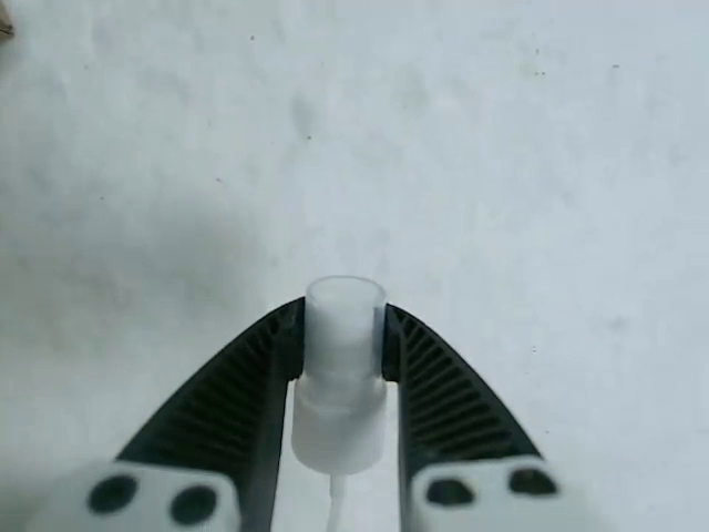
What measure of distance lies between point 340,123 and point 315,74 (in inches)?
0.70

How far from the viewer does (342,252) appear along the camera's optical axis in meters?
0.178

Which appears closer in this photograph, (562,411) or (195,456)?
(195,456)

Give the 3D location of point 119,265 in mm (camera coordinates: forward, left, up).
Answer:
(164, 81, 0)

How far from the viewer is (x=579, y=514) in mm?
73

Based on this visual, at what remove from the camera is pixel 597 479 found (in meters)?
0.205

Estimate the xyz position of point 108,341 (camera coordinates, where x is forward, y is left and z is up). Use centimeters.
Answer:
(16.6, 8.5, -2.5)

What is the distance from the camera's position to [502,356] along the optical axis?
7.57 inches

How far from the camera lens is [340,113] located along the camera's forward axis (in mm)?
172

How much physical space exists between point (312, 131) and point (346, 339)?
0.263ft

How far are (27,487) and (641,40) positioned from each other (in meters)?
0.271

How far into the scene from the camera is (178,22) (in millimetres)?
160

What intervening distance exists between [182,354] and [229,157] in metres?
0.068

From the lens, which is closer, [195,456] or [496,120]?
[195,456]

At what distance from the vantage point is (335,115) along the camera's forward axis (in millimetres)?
172

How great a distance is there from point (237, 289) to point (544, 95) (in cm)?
13.2

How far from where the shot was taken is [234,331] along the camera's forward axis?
173 mm

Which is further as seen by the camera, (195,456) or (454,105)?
(454,105)

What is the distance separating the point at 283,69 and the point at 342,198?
47 millimetres

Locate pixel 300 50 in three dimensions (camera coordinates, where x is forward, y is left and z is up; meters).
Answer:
(0.168, 0.022, 0.072)

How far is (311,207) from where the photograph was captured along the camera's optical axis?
6.84 inches
